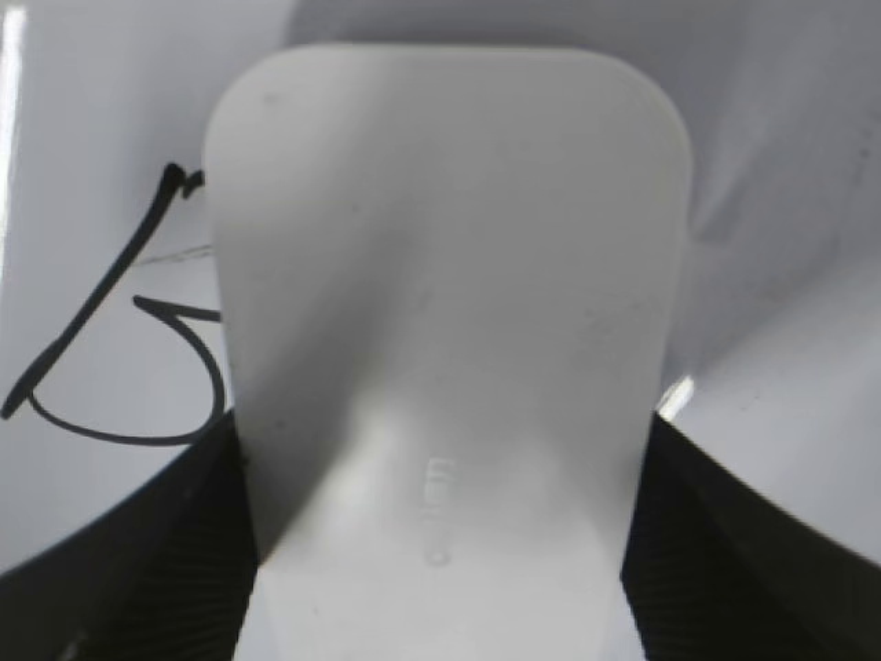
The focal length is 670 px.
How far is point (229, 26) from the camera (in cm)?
11.7
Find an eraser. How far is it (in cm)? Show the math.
Pixel: (448, 317)
Edge pixels: (227, 352), (662, 352)
Size in pixels = 662 - 227 = 435 px
True size ≈ 6.4 cm
Distance from the camera = focal length · true size / size in pixels = 670 · 6.4 / 435 = 9.9 cm
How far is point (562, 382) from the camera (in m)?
0.101
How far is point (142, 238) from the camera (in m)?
0.139
